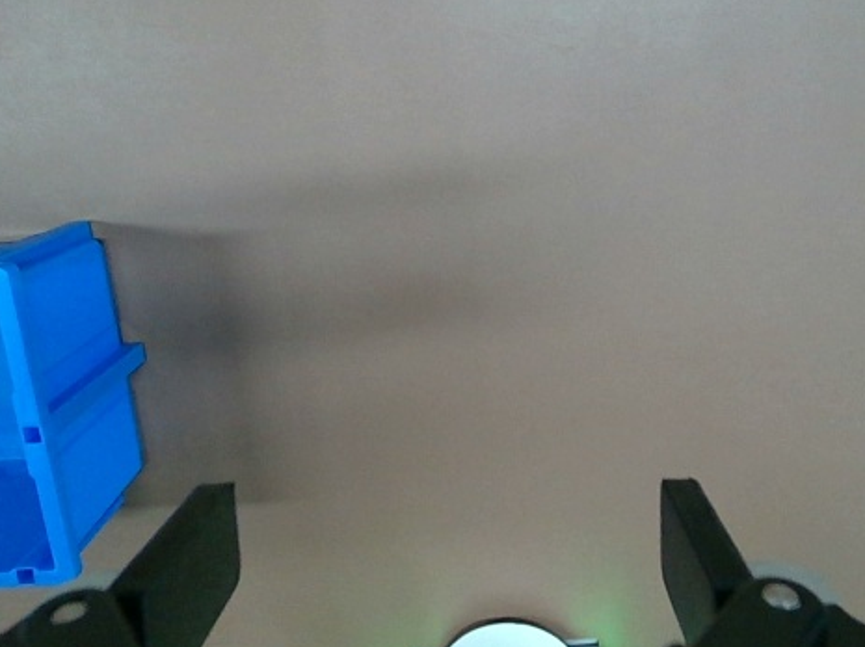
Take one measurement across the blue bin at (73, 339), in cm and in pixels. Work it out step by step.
Real size ≈ 25.8 cm
Edge pixels: (22, 240), (22, 584)
Apparent size = 584 - 240 = 344 px
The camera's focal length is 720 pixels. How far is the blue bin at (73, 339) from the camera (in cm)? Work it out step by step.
Depth = focal length × real size / apparent size = 720 × 25.8 / 344 = 54.0 cm
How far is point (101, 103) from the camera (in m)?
0.597
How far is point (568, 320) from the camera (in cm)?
63.7
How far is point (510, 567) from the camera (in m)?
0.697
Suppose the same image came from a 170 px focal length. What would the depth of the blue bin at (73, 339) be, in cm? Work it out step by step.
Depth = focal length × real size / apparent size = 170 × 25.8 / 344 = 12.8 cm
